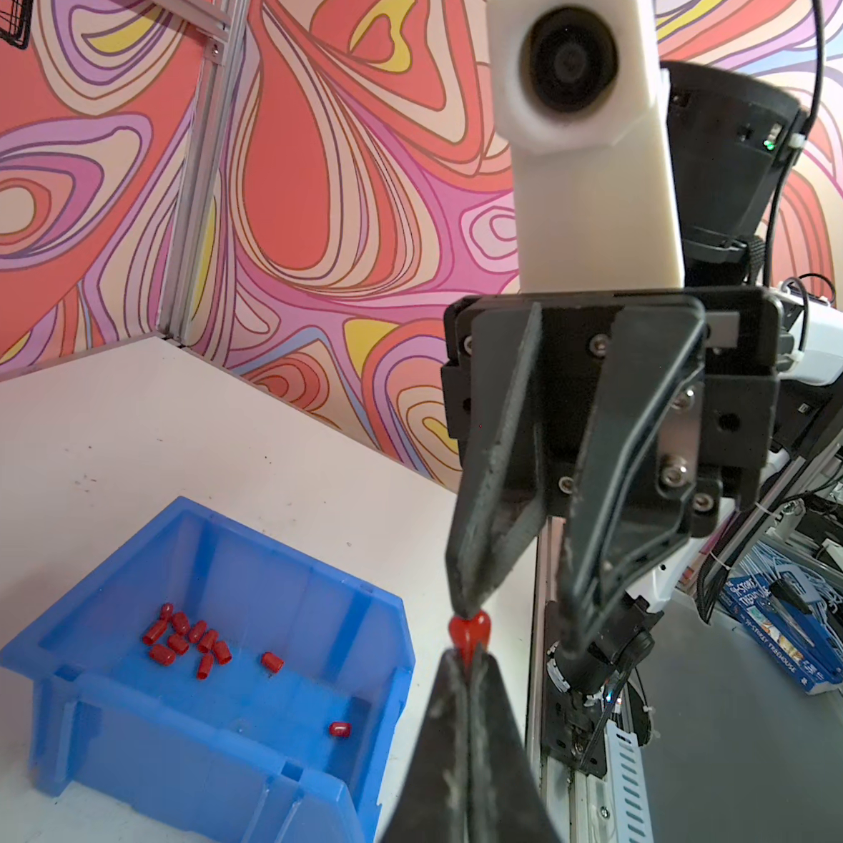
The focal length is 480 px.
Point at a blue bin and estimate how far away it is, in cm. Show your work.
Position in the image: (159, 743)
Edges: (32, 622), (395, 724)
Apparent size = sqrt((395 - 32)^2 + (724 - 622)^2) = 377 px
Real size: about 24.8 cm
Distance = focal length * real size / apparent size = 480 * 24.8 / 377 = 31.6 cm
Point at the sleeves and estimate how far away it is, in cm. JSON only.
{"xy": [179, 643], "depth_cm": 40.2}
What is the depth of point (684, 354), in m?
0.118
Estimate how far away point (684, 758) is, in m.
0.532
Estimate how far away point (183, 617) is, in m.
0.420
